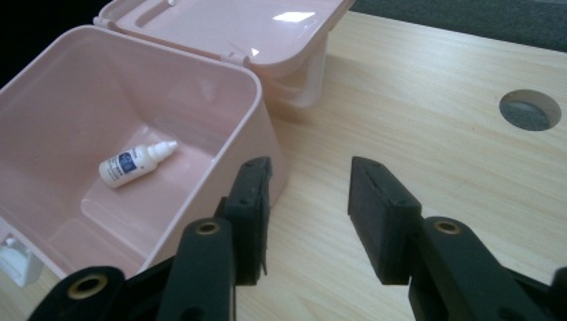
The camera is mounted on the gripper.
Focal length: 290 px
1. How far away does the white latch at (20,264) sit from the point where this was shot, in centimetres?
18.4 centimetres
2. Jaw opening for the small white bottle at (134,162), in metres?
0.028 metres
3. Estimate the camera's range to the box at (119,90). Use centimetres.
31.9 centimetres
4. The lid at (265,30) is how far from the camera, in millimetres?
247 millimetres
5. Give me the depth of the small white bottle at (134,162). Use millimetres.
302 millimetres
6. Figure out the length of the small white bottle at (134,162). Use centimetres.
8.4 centimetres
